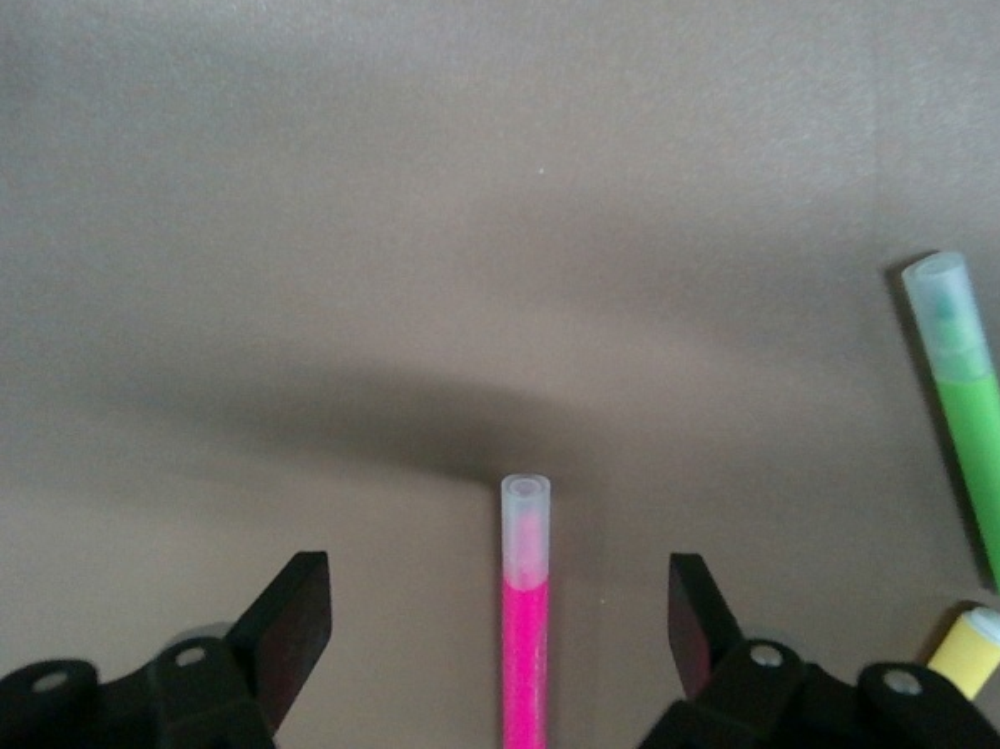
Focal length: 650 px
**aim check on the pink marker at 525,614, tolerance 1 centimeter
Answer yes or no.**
No.

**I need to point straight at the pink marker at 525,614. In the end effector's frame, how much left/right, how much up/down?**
0.5 centimeters to the right; 3.0 centimeters down.

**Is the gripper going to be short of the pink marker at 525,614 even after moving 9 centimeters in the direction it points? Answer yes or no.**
No.

